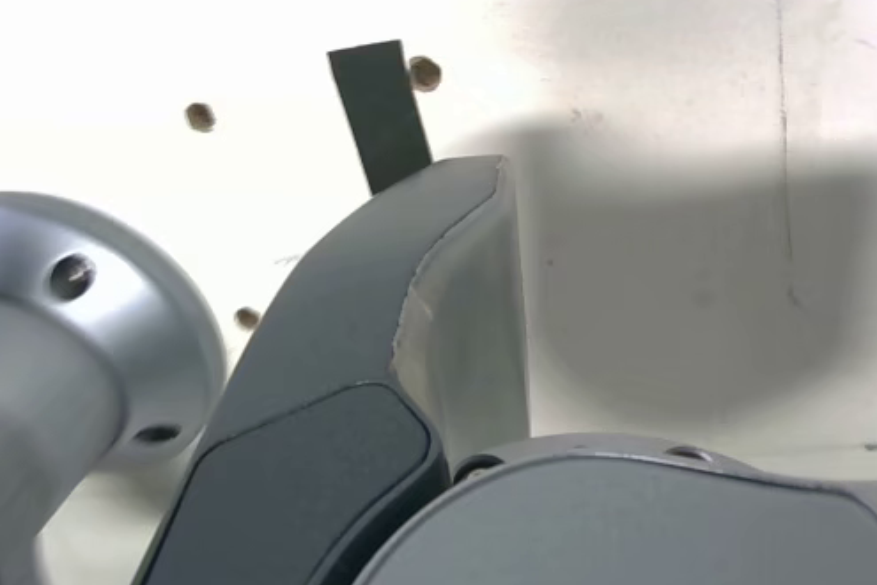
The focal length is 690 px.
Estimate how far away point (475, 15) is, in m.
0.170
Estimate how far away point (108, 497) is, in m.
0.269
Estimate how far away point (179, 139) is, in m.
0.193
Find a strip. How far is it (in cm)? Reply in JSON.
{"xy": [381, 117], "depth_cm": 18.5}
